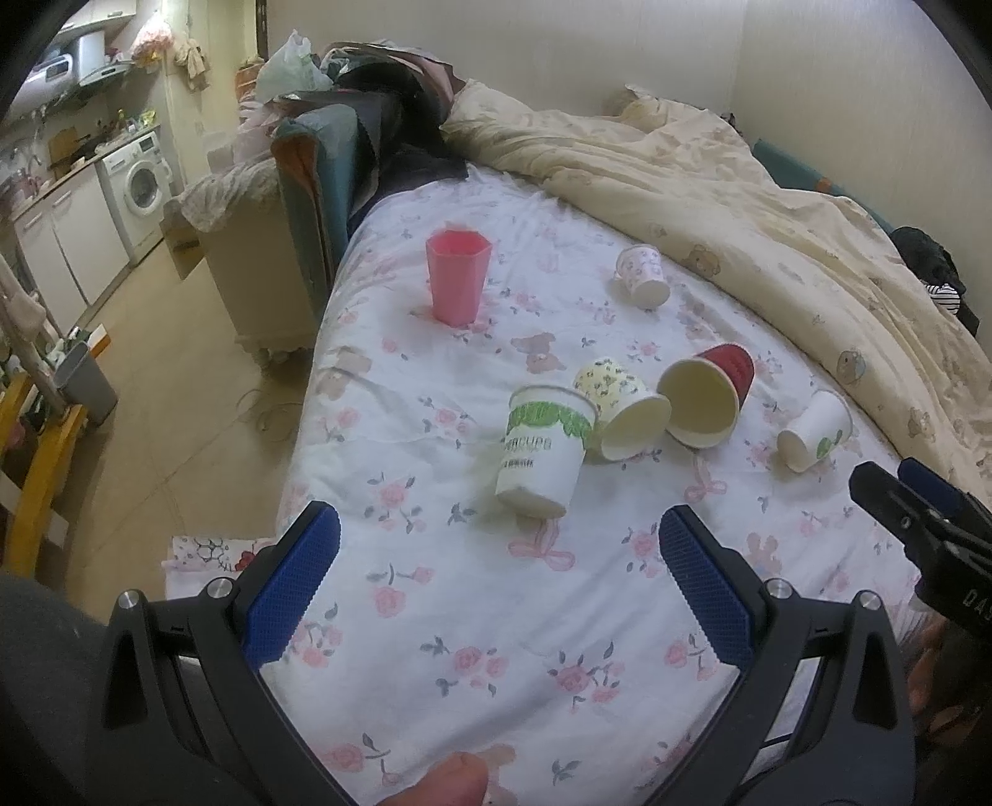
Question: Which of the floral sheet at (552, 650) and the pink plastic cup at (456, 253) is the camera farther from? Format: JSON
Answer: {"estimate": "pink plastic cup"}

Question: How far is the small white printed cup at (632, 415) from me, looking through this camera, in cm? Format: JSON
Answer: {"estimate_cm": 29}

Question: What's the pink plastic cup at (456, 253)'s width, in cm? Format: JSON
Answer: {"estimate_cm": 6}

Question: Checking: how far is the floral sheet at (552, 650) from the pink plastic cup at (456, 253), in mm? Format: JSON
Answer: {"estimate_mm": 380}

